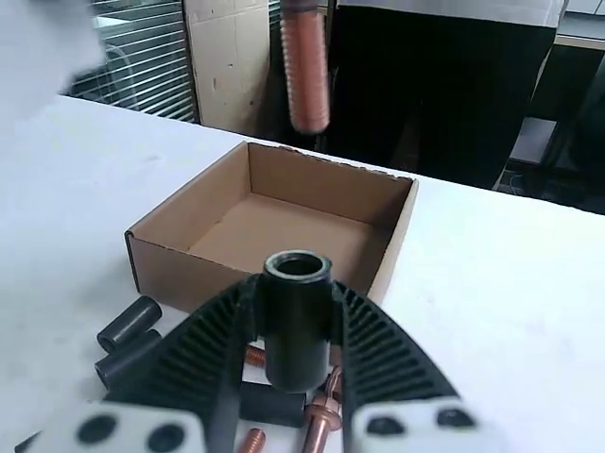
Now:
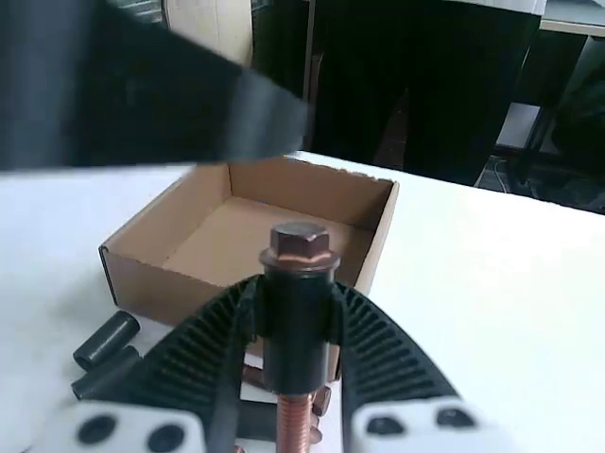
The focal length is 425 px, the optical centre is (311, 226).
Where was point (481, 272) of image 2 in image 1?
[501, 271]
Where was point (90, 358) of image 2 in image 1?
[114, 339]
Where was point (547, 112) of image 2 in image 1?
[564, 127]
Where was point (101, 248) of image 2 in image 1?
[127, 233]
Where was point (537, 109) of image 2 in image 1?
[553, 123]
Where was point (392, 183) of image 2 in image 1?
[412, 181]
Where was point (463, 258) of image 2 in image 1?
[482, 257]
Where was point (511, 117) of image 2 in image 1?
[526, 131]
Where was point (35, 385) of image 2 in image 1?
[58, 365]
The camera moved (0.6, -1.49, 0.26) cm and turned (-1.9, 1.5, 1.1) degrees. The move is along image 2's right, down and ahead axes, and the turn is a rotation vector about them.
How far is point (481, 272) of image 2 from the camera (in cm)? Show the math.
In image 1: (501, 271)
Lens distortion: small
Corrected for the turn = (501, 271) rotated by (1.9, -1.5, -1.1) degrees = (488, 253)
Parallax in y = 253 - 272 = -19 px
Pixels from centre = 253 - 226 = 27 px
Depth = (focal length * move down - pixels from centre * move ahead) / parallax = (425 * (-1.49) - 27 * 0.26) / (-19) = (-633.25 - 7.02) / (-19) = -640.27 / (-19) = 33.7 cm
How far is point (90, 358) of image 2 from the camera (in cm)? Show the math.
In image 1: (114, 339)
Lens distortion: small
Corrected for the turn = (114, 339) rotated by (1.9, -1.5, -1.1) degrees = (104, 329)
Parallax in y = 329 - 358 = -29 px
Pixels from centre = 329 - 226 = 103 px
Depth = (focal length * move down - pixels from centre * move ahead) / parallax = (425 * (-1.49) - 103 * 0.26) / (-29) = (-633.25 - 26.78) / (-29) = -660.03 / (-29) = 22.8 cm
